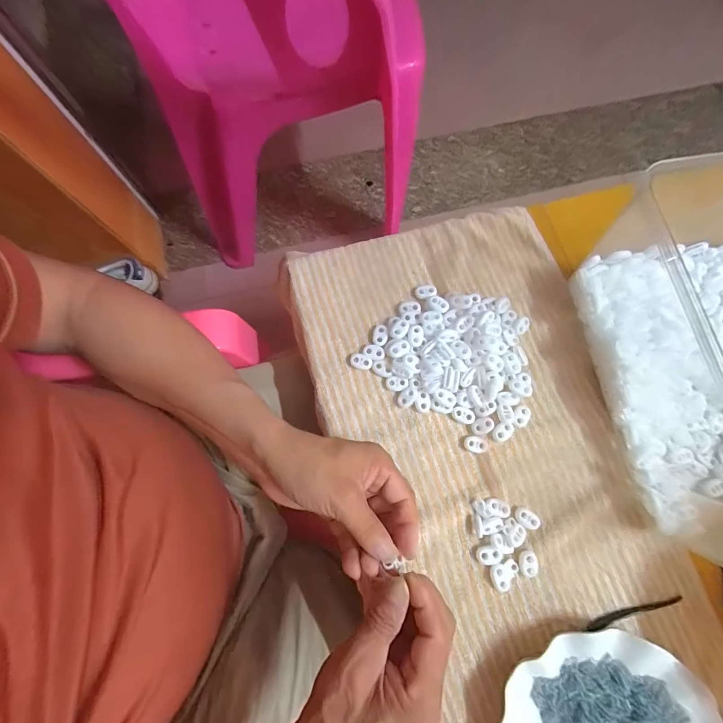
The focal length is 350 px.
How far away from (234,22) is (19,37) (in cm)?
36.8

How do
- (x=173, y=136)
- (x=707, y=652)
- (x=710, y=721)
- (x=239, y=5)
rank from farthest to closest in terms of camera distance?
(x=173, y=136), (x=239, y=5), (x=707, y=652), (x=710, y=721)

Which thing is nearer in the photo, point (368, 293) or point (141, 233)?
point (368, 293)

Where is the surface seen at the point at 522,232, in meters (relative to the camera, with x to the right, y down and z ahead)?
(0.178, -0.143, 0.390)

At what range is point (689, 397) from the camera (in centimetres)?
33.9

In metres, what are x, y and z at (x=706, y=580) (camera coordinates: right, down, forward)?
(0.310, 0.197, 0.317)

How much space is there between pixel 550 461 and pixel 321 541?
0.311 metres

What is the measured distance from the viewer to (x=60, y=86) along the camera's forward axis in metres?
0.590

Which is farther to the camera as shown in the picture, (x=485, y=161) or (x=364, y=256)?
(x=485, y=161)

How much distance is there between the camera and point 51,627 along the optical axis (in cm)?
19.9

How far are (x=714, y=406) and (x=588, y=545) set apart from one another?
18.4 cm

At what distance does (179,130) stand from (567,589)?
0.924 m

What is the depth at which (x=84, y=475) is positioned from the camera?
0.765ft

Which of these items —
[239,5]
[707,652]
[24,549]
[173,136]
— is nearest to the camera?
[24,549]

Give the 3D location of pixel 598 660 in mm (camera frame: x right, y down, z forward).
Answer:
(195, 246, 290)

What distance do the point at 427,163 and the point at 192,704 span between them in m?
1.193

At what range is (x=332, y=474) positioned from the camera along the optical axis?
0.257 meters

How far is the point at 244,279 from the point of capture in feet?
3.034

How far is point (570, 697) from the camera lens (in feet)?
0.933

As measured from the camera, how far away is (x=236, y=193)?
86.1 cm

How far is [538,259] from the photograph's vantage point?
0.386 metres

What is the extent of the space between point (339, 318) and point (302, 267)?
0.071 m

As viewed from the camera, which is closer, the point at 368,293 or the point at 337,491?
the point at 337,491
